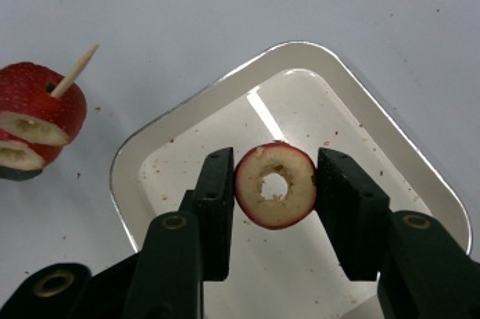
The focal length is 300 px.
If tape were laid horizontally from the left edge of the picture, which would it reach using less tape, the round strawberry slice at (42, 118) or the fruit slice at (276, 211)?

The round strawberry slice.

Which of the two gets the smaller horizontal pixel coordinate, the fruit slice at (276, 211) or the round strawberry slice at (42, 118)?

The round strawberry slice.

